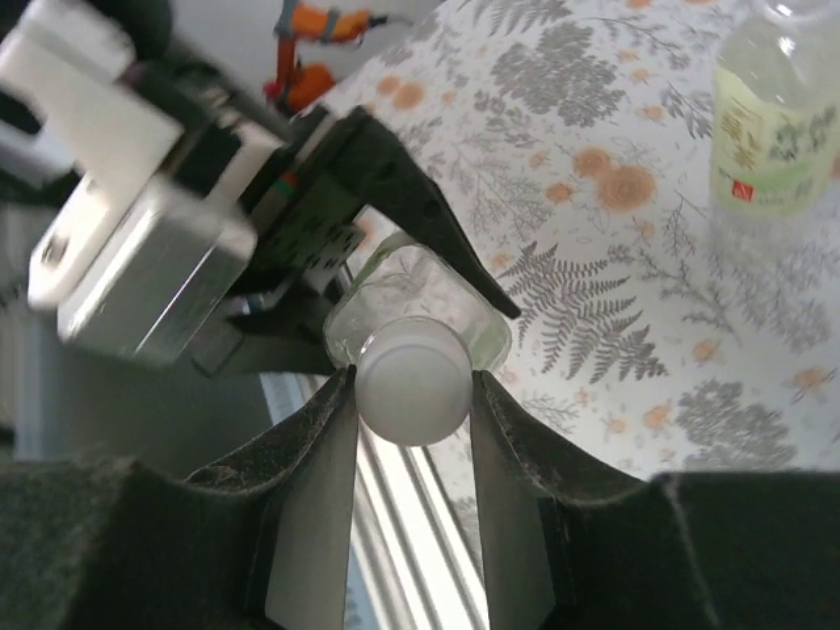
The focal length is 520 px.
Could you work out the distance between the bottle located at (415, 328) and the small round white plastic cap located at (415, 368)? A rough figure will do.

0.01 metres

